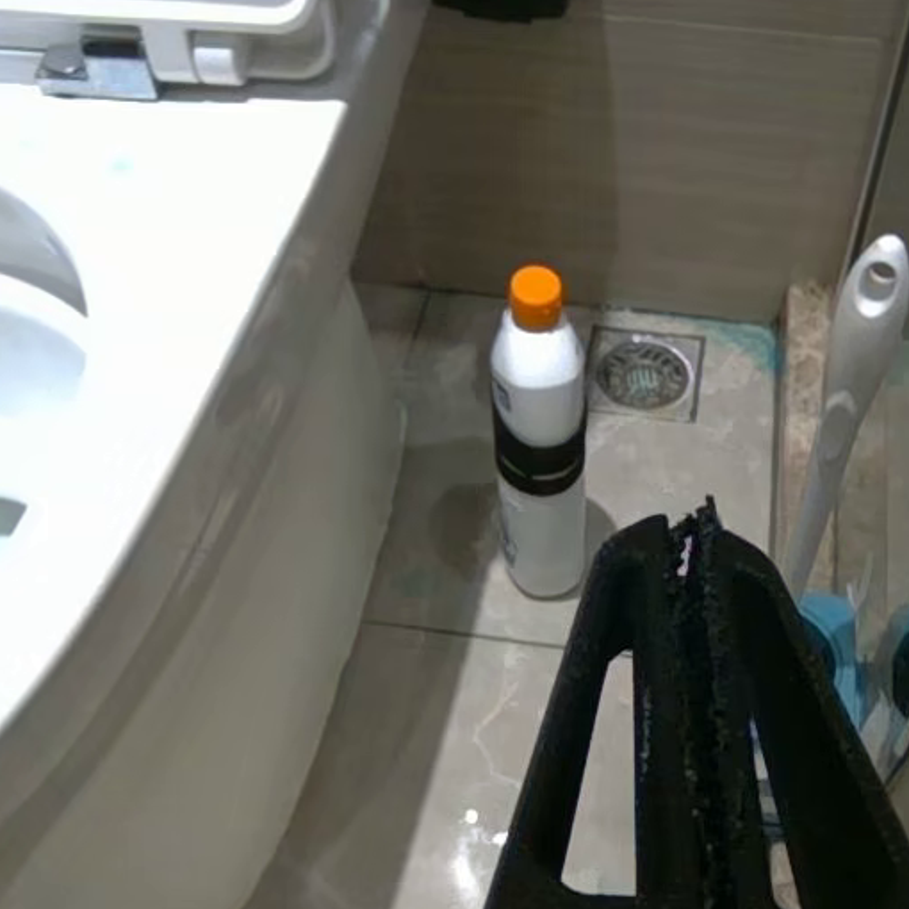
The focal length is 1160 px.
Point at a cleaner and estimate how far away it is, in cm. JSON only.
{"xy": [539, 435], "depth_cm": 74.7}
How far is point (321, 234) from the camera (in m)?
0.544
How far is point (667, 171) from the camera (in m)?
0.941
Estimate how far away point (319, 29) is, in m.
0.539
